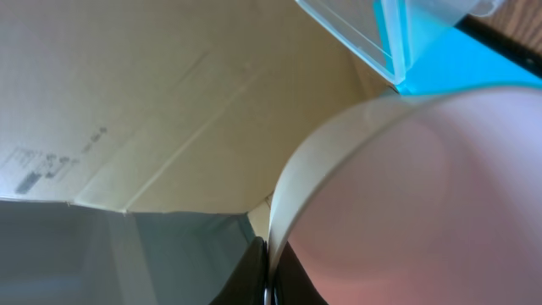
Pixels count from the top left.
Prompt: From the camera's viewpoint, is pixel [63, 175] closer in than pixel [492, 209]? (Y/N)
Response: N.

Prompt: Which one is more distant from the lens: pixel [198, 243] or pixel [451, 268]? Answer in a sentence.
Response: Of the two, pixel [198, 243] and pixel [451, 268], the farther is pixel [198, 243].

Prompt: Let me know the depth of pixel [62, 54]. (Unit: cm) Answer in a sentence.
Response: The camera is separated from pixel [62, 54] by 41.2 cm.

